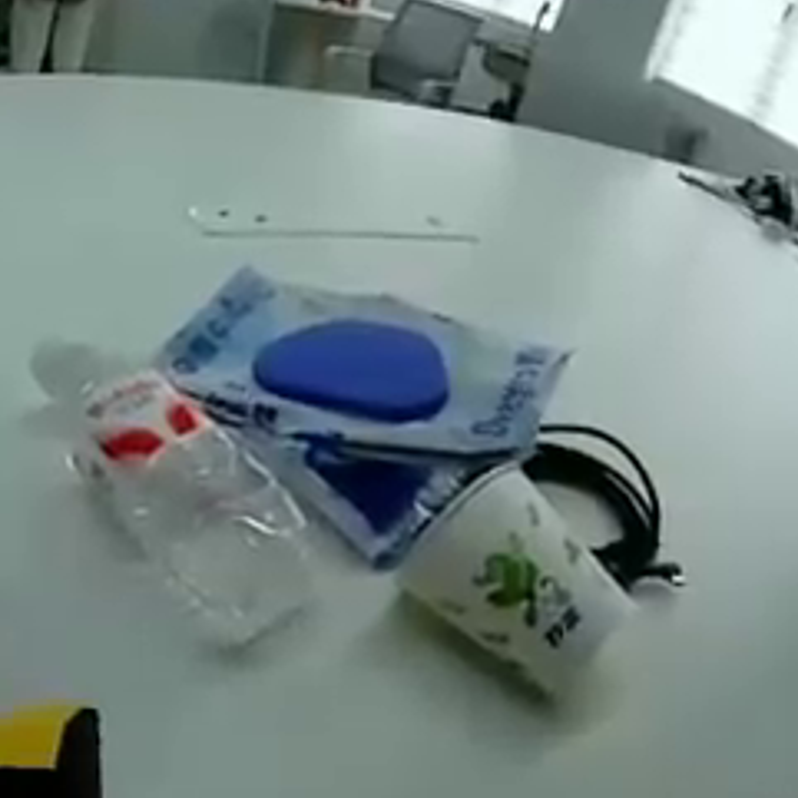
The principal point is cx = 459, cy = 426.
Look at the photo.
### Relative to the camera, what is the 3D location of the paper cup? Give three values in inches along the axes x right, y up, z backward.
(0.6, -2.4, -10.5)

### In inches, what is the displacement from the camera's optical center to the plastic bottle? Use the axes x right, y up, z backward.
(-3.8, -1.6, -10.0)

